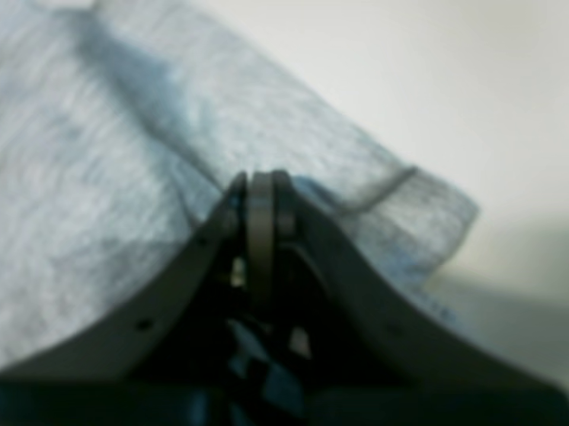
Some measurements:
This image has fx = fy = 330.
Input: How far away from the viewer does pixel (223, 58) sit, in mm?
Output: Somewhere near 134 mm.
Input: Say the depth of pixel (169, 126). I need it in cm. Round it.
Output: 14 cm from the camera.
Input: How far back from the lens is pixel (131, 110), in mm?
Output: Close to 140 mm.
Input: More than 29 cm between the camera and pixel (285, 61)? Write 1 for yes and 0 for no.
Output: 0
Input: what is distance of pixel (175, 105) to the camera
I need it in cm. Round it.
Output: 14 cm from the camera.
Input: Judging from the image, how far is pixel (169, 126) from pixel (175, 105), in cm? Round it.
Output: Straight line: 1 cm.
